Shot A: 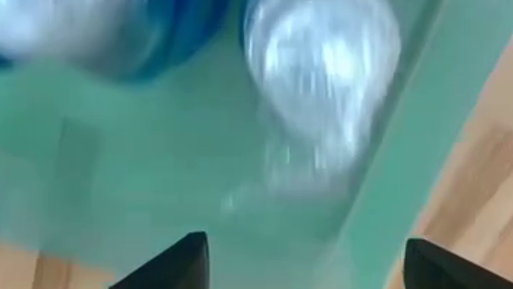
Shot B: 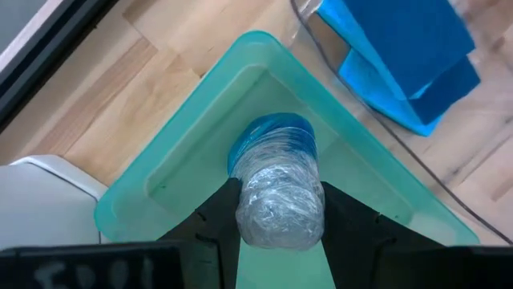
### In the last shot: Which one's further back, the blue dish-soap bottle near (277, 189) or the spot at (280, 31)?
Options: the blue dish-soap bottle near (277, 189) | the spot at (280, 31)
the spot at (280, 31)

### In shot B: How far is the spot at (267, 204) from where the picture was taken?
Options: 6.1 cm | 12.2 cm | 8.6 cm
8.6 cm

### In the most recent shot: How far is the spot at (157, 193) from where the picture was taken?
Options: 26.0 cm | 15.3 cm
26.0 cm

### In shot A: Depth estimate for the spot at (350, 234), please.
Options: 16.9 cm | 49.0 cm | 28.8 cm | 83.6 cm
28.8 cm

